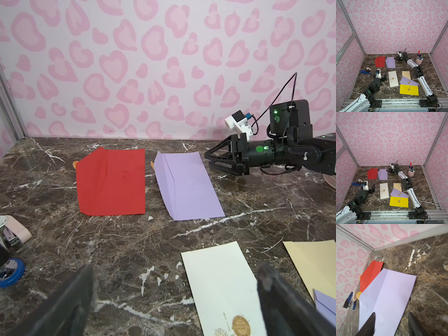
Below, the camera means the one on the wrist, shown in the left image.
Could you work out how far sideways the hand has to go to line up with the lilac envelope seen at [187, 185] (m)? Just the number. Use signs: + is right.
=> 0.032
Along the approach vector, what's the offset from the TCP to the lilac envelope seen at [187, 185] (m)? Just the number.
=> 0.318
How far must I push the gripper forward so the fingertips line up with the cream envelope seen at [219, 282] (m)? Just the number.
=> 0.126
